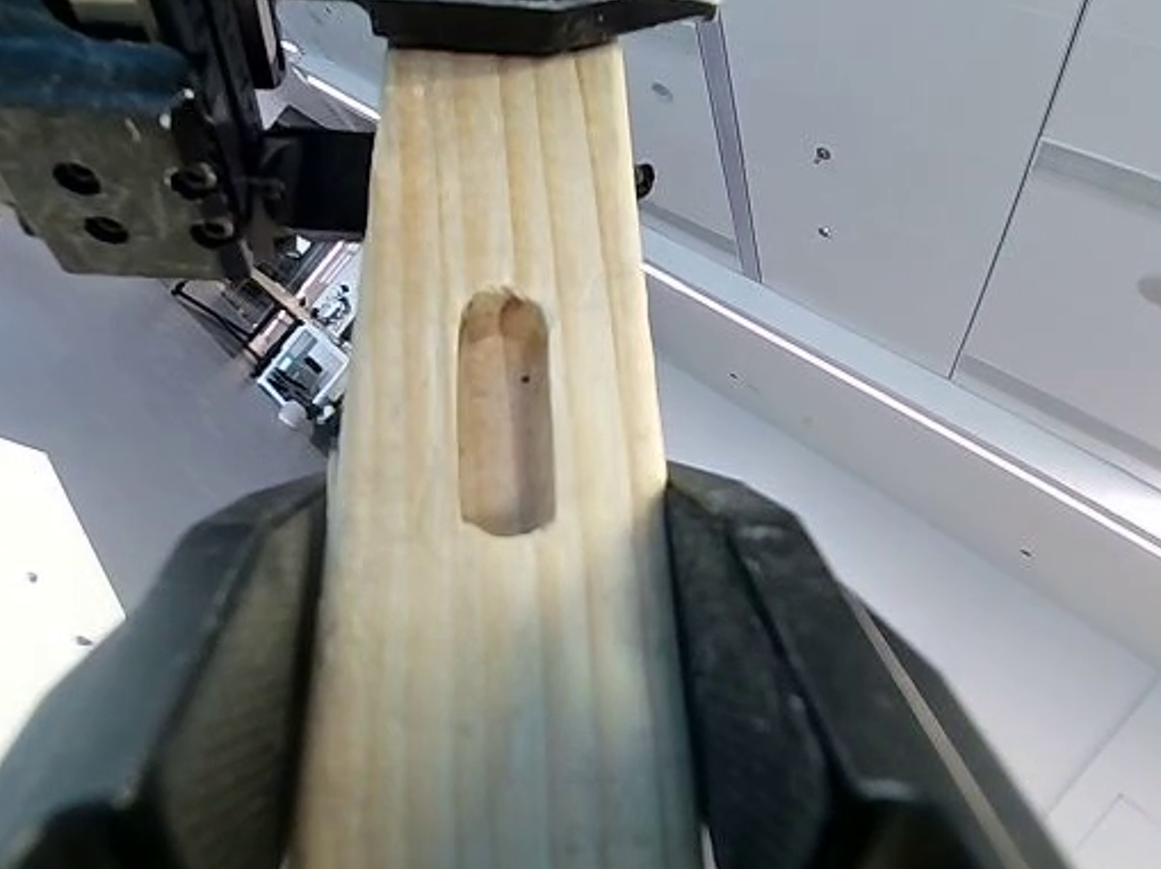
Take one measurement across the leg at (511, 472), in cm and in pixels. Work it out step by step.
True size ≈ 4.1 cm
Edges: (338, 472), (664, 472)
Size in the image = 664 − 338 = 326 px
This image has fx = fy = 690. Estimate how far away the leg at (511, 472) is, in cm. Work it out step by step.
Distance = focal length × true size / size in the image = 690 × 4.1 / 326 = 8.7 cm
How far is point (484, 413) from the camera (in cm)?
9.3
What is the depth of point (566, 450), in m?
0.087
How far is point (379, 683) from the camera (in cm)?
7.4
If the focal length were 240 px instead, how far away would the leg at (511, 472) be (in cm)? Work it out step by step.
Distance = focal length × true size / size in the image = 240 × 4.1 / 326 = 3.0 cm
